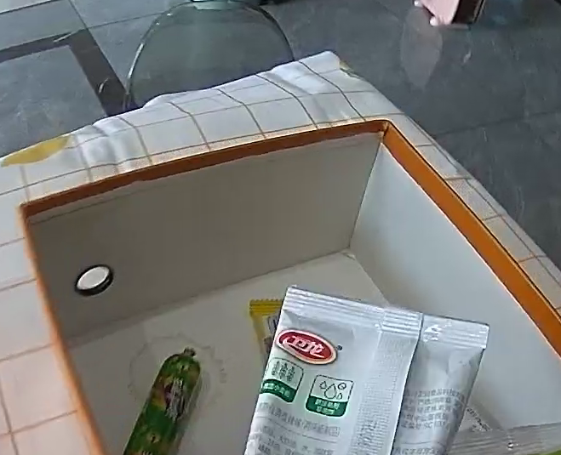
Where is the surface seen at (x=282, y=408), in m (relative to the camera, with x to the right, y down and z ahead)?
(0.000, 0.045, 0.153)

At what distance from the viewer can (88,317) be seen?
0.36 metres

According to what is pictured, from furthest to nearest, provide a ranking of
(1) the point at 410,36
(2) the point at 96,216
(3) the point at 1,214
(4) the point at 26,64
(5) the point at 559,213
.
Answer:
(1) the point at 410,36 > (4) the point at 26,64 > (5) the point at 559,213 > (3) the point at 1,214 > (2) the point at 96,216

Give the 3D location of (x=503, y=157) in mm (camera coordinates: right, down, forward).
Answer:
(455, -155, 1254)

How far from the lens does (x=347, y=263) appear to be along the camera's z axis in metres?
0.43

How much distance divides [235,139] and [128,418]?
0.847 feet

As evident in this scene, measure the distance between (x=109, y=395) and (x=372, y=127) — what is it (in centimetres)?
21.3

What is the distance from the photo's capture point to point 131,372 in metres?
0.35

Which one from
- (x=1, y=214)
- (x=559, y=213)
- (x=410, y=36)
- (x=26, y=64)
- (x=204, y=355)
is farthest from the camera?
(x=410, y=36)

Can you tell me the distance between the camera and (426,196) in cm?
35.3

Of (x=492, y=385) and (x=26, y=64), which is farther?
(x=26, y=64)

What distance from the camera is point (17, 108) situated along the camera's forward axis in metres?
1.19

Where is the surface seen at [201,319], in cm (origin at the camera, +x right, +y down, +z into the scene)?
(-4.9, 5.5, 38.5)

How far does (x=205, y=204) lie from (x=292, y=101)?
247 millimetres

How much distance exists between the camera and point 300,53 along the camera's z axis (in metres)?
1.44

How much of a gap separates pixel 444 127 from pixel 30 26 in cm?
100.2

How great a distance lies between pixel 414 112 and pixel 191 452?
1.11 m

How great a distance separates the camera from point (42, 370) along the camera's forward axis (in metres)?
0.35

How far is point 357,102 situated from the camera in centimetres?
58.2

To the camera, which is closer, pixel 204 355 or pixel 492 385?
pixel 492 385

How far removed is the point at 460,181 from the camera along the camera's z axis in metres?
0.53

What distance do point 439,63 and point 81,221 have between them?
1.35m

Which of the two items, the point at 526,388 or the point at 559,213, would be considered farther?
the point at 559,213
